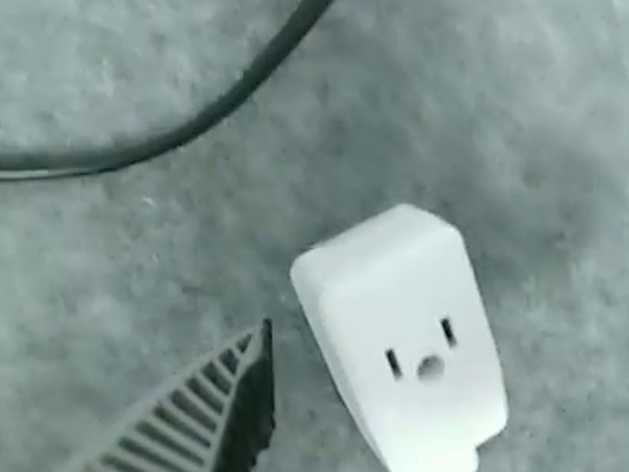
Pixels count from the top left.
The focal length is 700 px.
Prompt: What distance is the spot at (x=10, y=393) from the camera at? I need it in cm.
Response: 14cm

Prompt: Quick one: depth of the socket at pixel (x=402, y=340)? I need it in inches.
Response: 5in

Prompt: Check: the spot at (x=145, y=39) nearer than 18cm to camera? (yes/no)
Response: yes

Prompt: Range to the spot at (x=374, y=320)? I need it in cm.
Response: 13cm

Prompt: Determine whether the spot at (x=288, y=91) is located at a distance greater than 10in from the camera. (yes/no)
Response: no

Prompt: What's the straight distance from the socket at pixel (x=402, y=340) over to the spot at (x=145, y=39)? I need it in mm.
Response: 76mm

